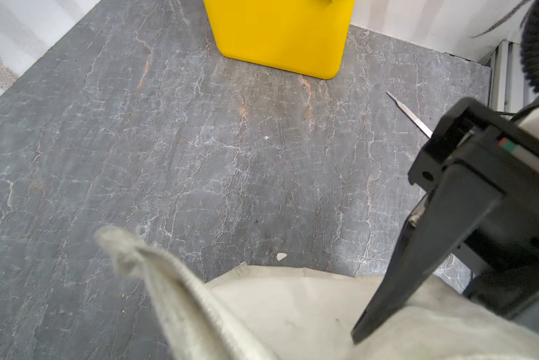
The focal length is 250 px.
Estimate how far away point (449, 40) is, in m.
0.409
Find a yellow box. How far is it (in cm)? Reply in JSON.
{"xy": [284, 29], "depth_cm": 31.1}
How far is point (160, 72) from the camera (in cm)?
36.8
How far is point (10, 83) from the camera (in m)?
0.351
